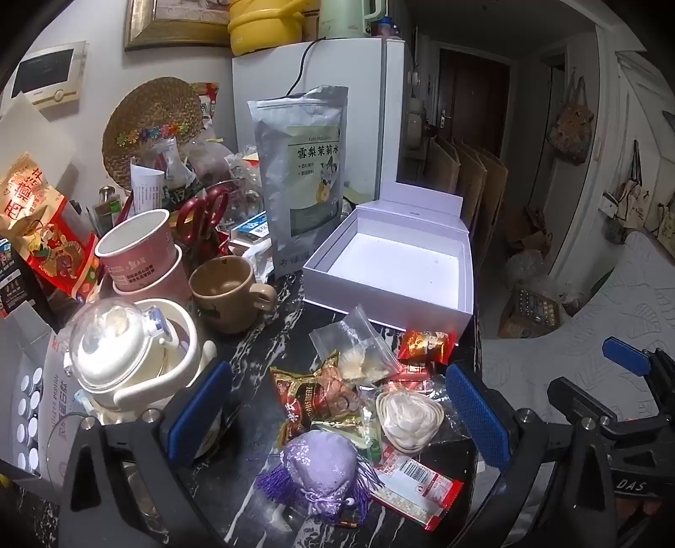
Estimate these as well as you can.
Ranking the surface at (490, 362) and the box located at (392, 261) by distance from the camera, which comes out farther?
the surface at (490, 362)
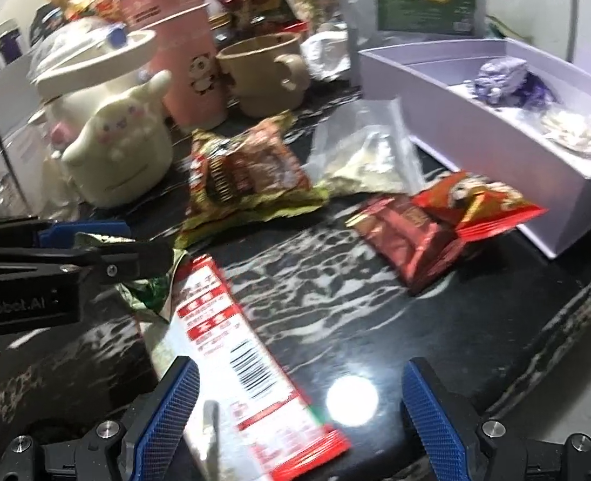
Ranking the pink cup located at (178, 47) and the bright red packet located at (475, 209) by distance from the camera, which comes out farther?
the pink cup
